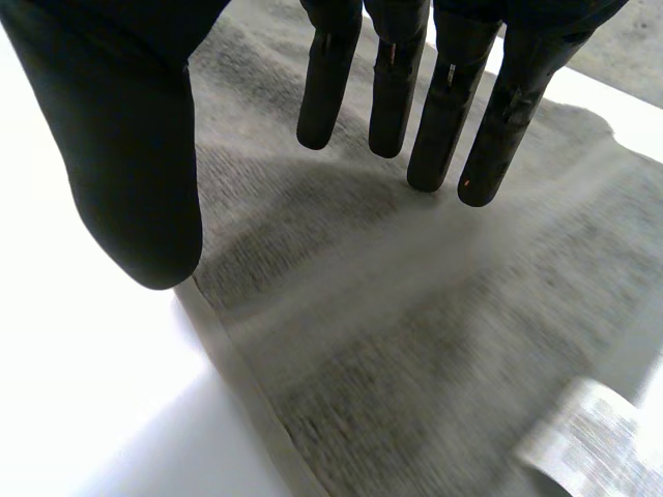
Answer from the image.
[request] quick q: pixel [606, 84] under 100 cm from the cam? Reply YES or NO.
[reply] YES.
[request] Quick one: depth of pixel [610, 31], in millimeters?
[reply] 562 mm.
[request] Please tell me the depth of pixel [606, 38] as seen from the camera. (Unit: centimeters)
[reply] 56.7 cm.
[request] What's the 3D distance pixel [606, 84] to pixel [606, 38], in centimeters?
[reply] 6.1 cm.
